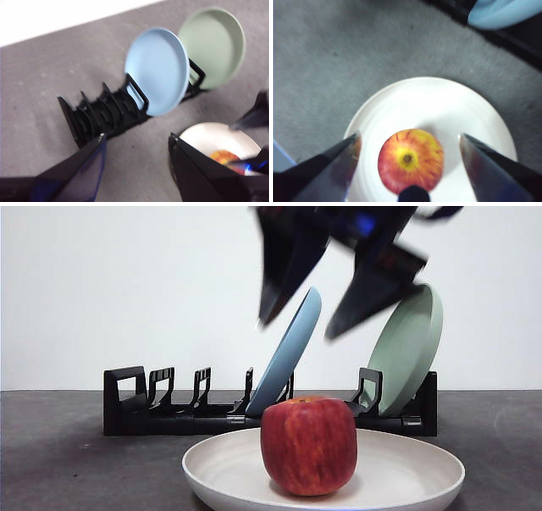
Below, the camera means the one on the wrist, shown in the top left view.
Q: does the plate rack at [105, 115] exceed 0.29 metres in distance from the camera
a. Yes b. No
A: a.
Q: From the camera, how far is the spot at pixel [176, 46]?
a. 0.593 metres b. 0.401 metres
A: b.
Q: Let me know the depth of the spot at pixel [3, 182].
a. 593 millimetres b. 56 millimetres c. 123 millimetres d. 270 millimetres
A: b.
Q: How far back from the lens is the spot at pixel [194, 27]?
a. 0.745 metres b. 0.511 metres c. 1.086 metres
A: b.
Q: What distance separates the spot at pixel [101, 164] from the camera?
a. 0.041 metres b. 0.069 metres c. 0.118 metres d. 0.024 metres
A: c.
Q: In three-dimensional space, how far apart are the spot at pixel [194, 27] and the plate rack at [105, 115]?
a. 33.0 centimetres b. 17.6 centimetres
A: a.
